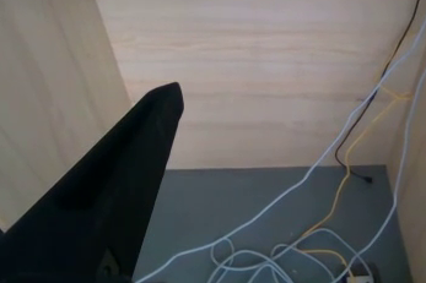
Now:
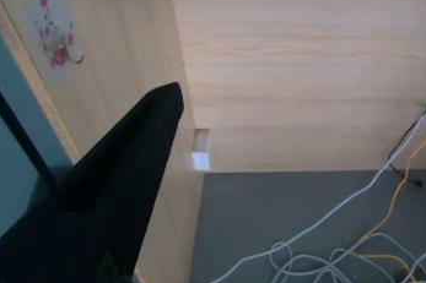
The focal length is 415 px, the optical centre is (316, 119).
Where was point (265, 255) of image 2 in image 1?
[203, 250]
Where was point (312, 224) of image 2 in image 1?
[256, 219]
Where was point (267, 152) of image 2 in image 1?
[213, 148]
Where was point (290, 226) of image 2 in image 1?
[234, 221]
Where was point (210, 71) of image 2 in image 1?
[143, 66]
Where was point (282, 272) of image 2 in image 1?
[222, 267]
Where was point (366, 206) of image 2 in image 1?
[313, 202]
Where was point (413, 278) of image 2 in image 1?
[350, 273]
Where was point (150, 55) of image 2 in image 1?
[53, 47]
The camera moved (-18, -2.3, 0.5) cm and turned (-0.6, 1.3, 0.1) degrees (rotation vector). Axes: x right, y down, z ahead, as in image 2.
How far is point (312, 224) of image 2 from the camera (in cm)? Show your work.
Same point in image 1: (256, 219)
Lens distortion: small
With the camera's turn undone = (256, 219) rotated by (0.6, -1.3, -0.1) degrees = (247, 215)
Parallax in x = 247 − 312 = -65 px
Pixels from centre = 247 − 316 = -69 px
Depth = (focal length × move right − pixels from centre × move ahead) ÷ parallax = (415 × (-18) − (-69) × 0.5) ÷ (-65) = (-7470 − (-34.5)) ÷ (-65) = -7435.5 ÷ (-65) = 114.4 cm
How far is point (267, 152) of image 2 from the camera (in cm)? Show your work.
Same point in image 1: (213, 148)
Lens distortion: small
With the camera's turn undone = (213, 148) rotated by (0.6, -1.3, -0.1) degrees = (203, 144)
Parallax in x = 203 − 267 = -64 px
Pixels from centre = 203 − 316 = -113 px
Depth = (focal length × move right − pixels from centre × move ahead) ÷ parallax = (415 × (-18) − (-113) × 0.5) ÷ (-64) = (-7470 − (-56.5)) ÷ (-64) = -7413.5 ÷ (-64) = 115.8 cm
